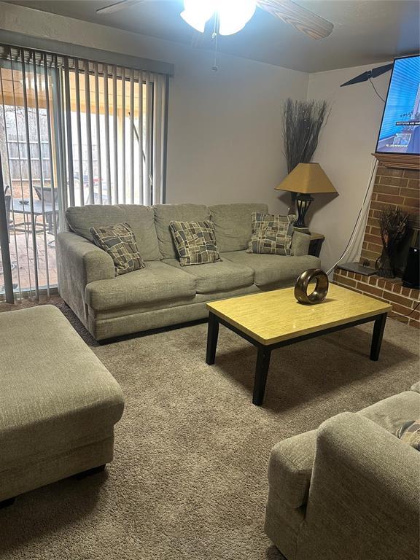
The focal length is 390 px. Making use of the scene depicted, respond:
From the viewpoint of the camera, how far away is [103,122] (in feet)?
11.7

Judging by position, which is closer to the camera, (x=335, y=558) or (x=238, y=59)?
(x=335, y=558)

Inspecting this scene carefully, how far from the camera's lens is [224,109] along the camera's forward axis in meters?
4.27

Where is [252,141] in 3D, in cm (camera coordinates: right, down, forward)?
(50, -162, 460)

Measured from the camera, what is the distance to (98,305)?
273 centimetres

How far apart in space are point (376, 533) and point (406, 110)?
12.2 ft

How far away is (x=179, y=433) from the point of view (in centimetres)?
204

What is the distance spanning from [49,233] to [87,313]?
110 cm

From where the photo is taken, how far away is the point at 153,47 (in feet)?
12.0

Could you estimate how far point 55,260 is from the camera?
3.69 meters

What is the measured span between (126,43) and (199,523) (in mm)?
3687

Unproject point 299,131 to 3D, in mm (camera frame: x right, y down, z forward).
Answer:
(1074, -1784, 4742)

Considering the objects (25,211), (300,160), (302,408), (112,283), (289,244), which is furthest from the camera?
(300,160)

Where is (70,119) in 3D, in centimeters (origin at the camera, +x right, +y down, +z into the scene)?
(-120, -137, 338)

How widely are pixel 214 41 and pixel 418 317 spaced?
312 cm

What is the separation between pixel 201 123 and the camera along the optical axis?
4172 millimetres

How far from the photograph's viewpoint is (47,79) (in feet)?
10.5

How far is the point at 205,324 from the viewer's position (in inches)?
133

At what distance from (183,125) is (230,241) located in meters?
1.28

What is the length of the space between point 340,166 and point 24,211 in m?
3.44

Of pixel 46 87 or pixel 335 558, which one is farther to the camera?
pixel 46 87

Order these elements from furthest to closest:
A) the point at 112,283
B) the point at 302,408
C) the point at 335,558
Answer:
the point at 112,283
the point at 302,408
the point at 335,558
